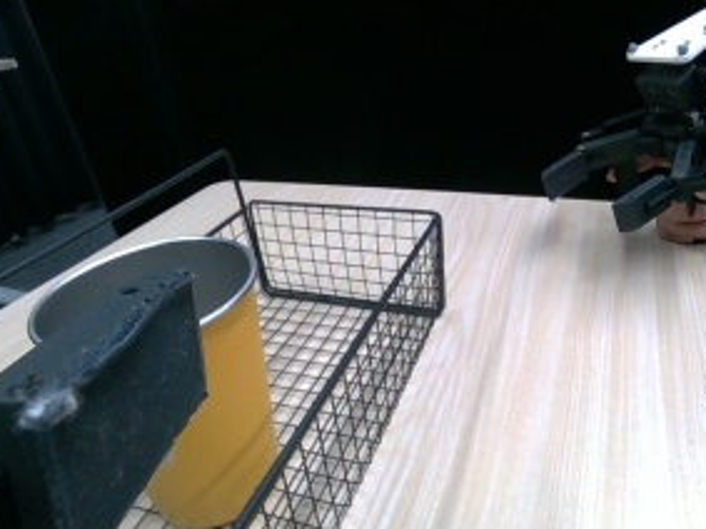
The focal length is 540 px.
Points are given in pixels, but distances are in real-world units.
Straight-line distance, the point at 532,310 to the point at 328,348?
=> 0.144 m
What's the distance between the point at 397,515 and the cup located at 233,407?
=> 0.093 m
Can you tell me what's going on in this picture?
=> A yellow cup with a metal interior stands in a black wire basket on a light wooden table, with a dark gripper finger in front of it and another robotic gripper at the far right.
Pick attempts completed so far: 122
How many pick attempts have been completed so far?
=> 122 pick attempts
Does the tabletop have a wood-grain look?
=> Yes, it does
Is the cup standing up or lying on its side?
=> Standing upright
